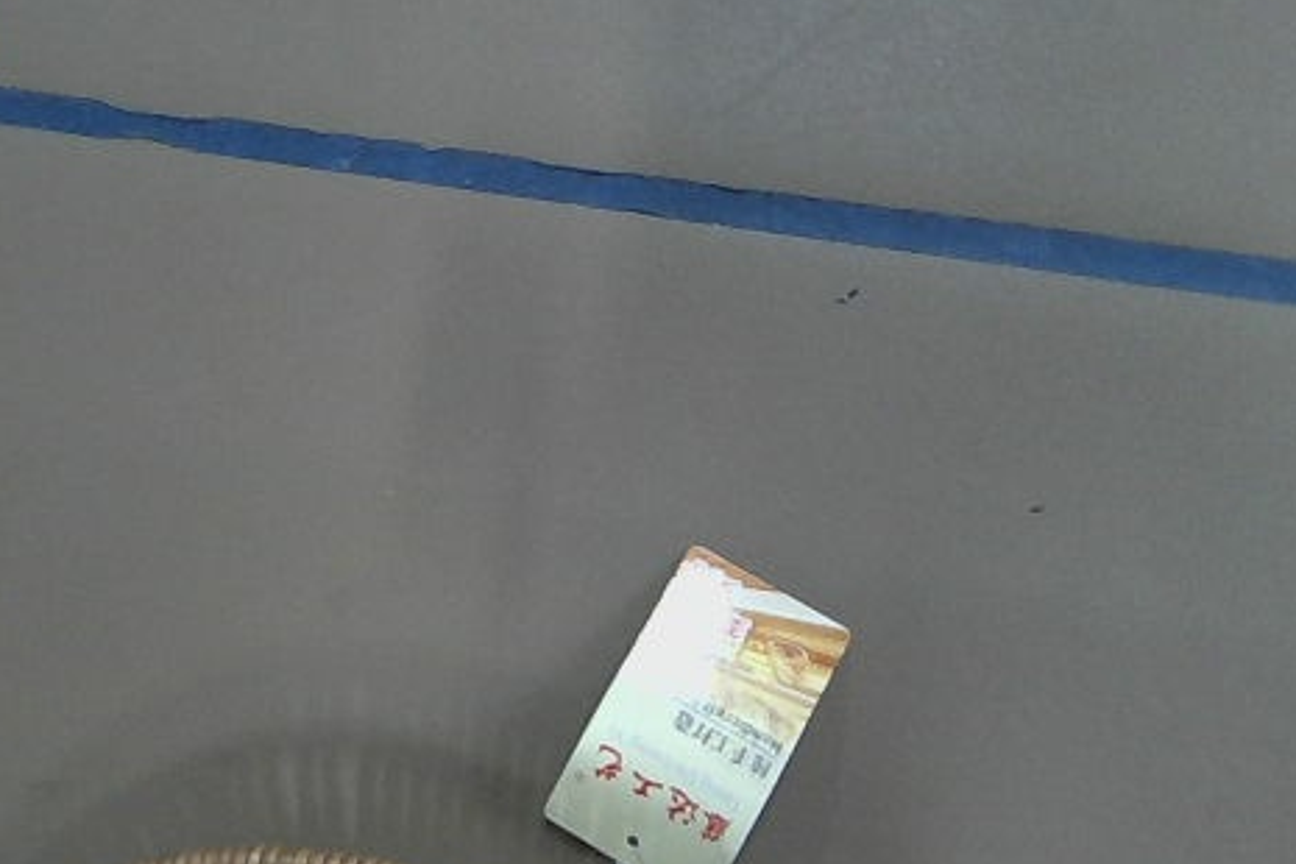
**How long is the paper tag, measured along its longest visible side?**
7.0 cm

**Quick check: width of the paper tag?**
4.3 cm

